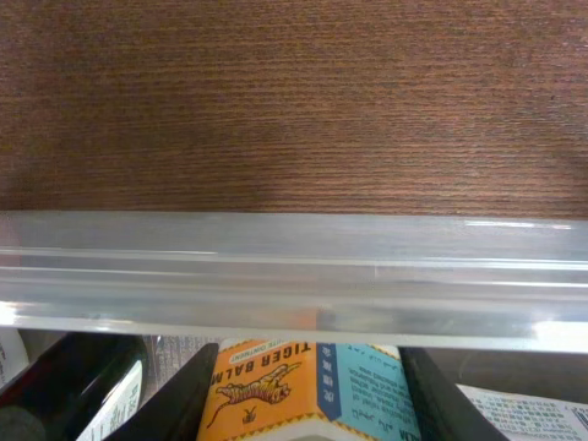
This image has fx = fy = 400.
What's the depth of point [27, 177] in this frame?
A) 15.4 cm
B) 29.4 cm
A) 15.4 cm
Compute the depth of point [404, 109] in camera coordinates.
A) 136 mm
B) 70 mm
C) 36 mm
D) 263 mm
A) 136 mm
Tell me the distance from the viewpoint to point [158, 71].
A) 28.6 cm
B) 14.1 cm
B) 14.1 cm
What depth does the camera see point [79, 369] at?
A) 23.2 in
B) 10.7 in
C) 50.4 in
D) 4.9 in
D) 4.9 in
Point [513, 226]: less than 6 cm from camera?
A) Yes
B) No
B) No
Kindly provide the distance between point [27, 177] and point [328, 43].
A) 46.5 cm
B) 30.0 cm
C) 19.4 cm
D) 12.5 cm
D) 12.5 cm
